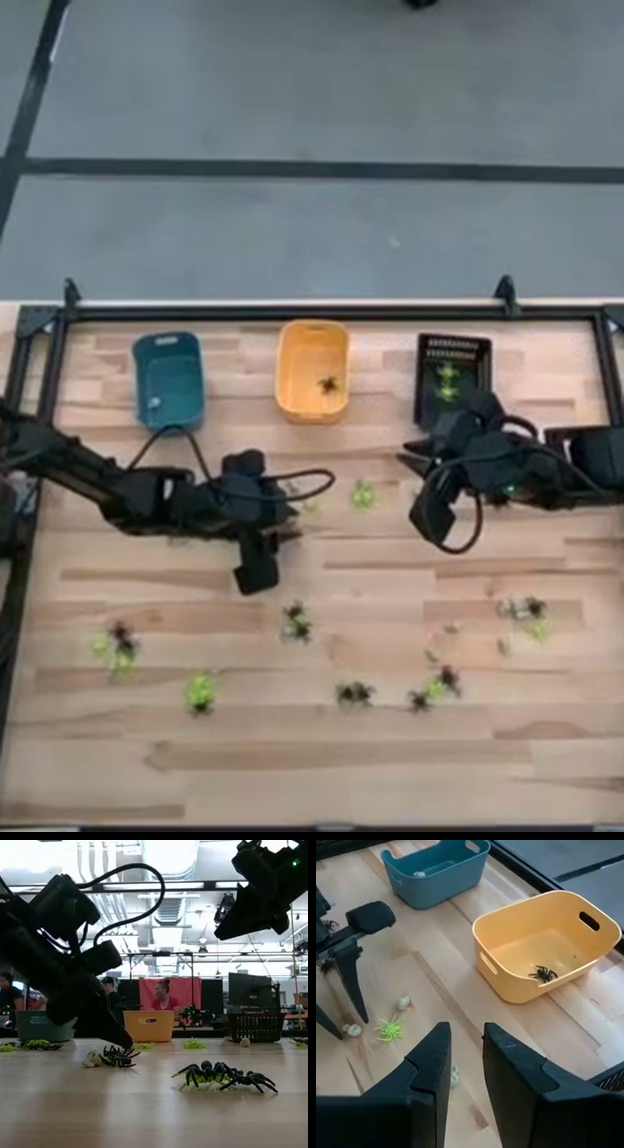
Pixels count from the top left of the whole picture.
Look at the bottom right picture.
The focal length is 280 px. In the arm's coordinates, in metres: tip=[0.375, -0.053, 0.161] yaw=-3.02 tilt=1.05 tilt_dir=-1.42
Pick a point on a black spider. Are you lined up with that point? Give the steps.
Black spider: pixel (543, 974)
Where the gripper would land if it went straight down: (465, 1135)
Offset right in the image ≈ 0.100 m
Offset up in the image ≈ 0.176 m
Image right, in the arm's axes = (cos(yaw), sin(yaw)) = (cos(-3.02), sin(-3.02)) = (-0.993, -0.121)
Image up, in the arm's axes = (-sin(yaw), cos(yaw)) = (0.121, -0.993)
Move = offset right × image right + offset up × image up = 0.100 × (-0.993, -0.121) + 0.176 × (0.121, -0.993) = (-0.078, -0.187) m
New position = tip + move = (0.375, -0.053) + (-0.078, -0.187) = (0.297, -0.240) m
Length of the move = √((-0.078)² + (-0.187)²) = 0.203 m
Lined up (within 0.02 m)? 0.203 ≥ 0.02, so no
